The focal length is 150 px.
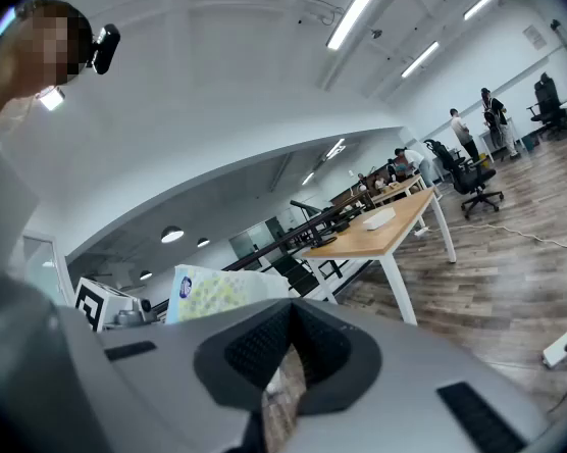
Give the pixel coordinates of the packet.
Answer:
(219, 294)

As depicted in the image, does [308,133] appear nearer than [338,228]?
No

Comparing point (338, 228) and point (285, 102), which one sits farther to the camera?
point (285, 102)

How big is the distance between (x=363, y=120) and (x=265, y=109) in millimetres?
2358

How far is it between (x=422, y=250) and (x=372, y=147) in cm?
516.1

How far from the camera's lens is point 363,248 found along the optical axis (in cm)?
76.8

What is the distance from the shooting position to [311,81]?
2.547 metres

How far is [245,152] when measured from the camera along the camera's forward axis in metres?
1.901

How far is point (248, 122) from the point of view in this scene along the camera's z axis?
79.11 inches

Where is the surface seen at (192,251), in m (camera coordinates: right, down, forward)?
(-3.645, 1.010, 5.649)

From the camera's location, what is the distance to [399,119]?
3644mm

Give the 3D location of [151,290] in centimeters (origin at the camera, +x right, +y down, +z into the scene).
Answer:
(-533.0, 259.1, 491.9)

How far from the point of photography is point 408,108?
3.205m

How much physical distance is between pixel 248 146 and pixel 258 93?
1270mm

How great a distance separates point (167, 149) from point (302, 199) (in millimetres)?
6036

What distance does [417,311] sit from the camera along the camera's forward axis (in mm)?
889

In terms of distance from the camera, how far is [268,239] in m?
6.774

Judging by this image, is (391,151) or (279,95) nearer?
(279,95)
